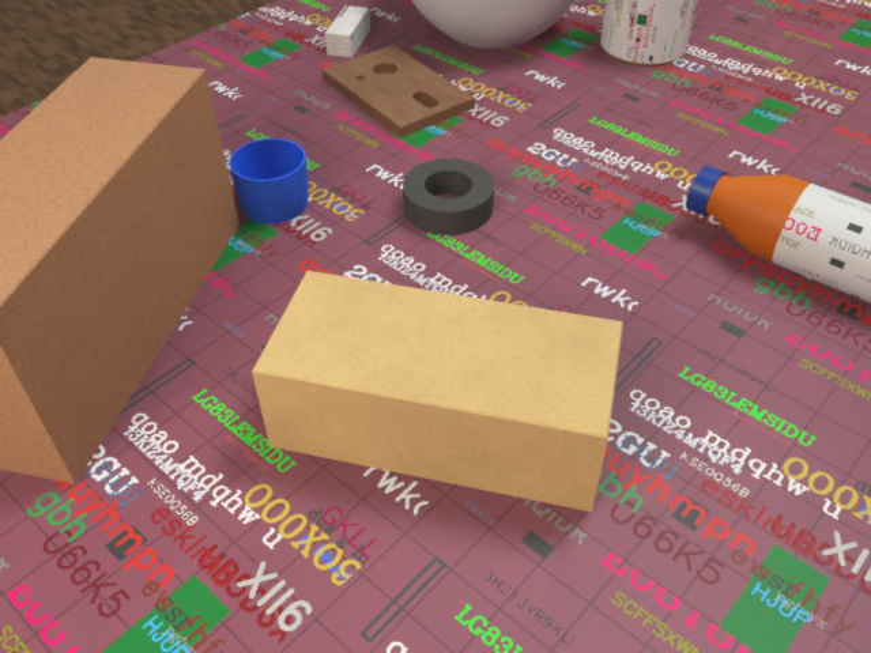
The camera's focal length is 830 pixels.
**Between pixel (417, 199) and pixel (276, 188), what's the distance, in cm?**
9

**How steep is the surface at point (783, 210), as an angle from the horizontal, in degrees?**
43

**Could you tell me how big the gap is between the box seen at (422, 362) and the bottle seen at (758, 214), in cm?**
14

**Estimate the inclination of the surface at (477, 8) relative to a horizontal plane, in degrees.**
72

